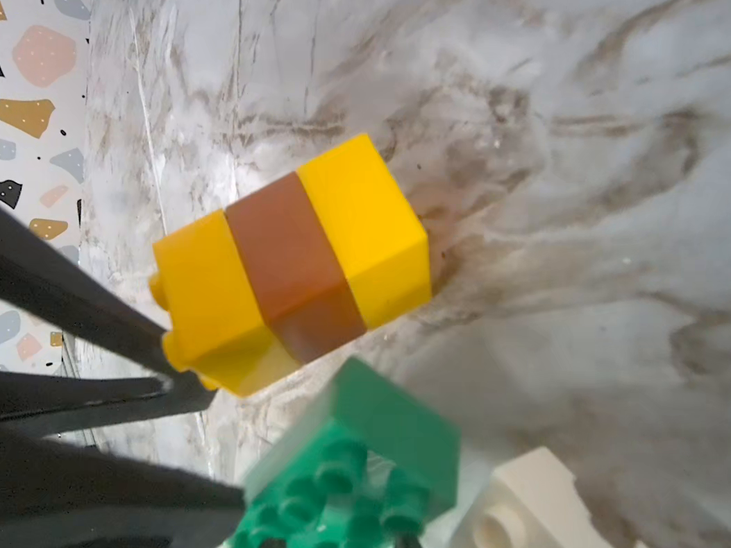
**the point at (51,68) further from lens than the point at (727,20)**
Yes.

**I'm checking: the point at (219,263) further than 19 centimeters from the camera?**
No.

**The point at (679,108) and the point at (469,188): which is further from the camera?**
The point at (469,188) is the more distant one.

**Please report the distance between the lens and the point at (639,299). (in centimeters)**
Close to 9.0 centimeters.

**Guess how far the point at (569,37) is from the lens. (in centimeters)**
Roughly 10.0 centimeters from the viewpoint.

